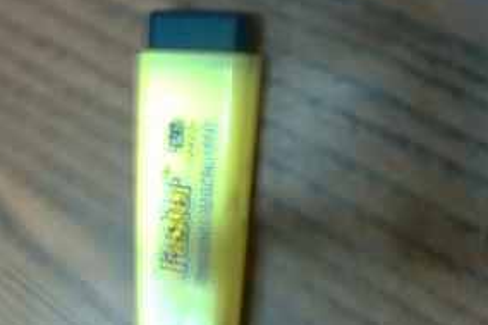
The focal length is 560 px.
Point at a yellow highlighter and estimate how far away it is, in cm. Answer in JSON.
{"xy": [200, 67], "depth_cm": 11.1}
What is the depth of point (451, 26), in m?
0.107
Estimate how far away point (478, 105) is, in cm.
10.8
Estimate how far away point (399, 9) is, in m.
0.109
